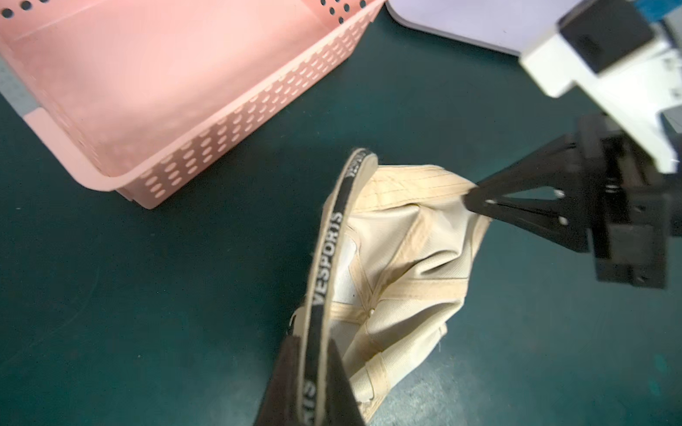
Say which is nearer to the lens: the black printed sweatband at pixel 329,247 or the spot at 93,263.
The black printed sweatband at pixel 329,247.
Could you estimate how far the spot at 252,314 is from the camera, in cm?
23.2 centimetres.
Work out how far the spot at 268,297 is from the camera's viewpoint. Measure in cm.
I'd say 23.9 centimetres.
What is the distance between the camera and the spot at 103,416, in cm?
Maybe 18.7 centimetres.
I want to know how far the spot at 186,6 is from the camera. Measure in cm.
Roughly 26.7 centimetres from the viewpoint.
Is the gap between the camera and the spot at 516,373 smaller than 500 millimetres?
Yes.
